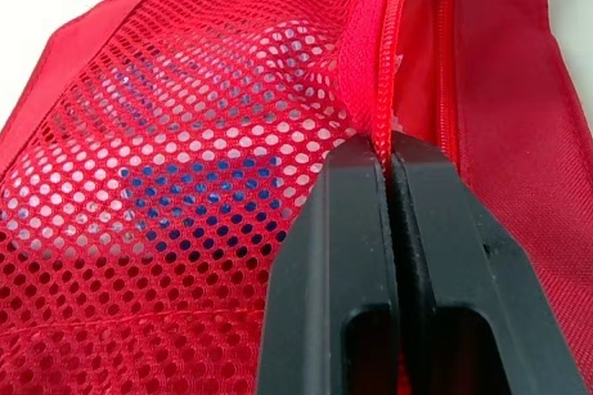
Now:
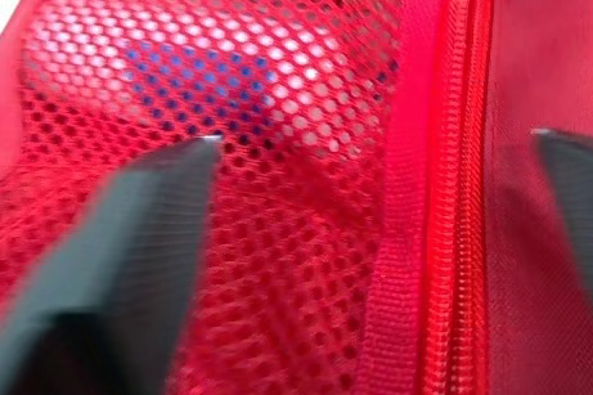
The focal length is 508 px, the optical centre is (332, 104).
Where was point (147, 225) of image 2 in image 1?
on the gripper
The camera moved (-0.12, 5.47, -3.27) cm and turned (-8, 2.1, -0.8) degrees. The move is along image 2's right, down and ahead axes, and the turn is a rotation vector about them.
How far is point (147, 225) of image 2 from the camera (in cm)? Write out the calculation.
In image 1: it moves with the camera, so can't triangulate
Depth by eye ≈ 6.9 cm
